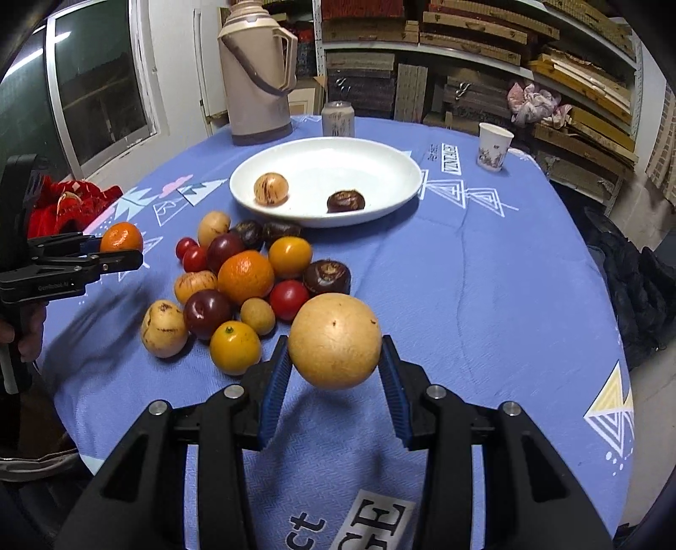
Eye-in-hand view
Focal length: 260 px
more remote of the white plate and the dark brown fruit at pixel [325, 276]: the white plate
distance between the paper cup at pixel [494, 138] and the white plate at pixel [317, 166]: 13 inches
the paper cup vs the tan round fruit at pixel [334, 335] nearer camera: the tan round fruit
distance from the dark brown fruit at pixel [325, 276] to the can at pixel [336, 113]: 15 inches
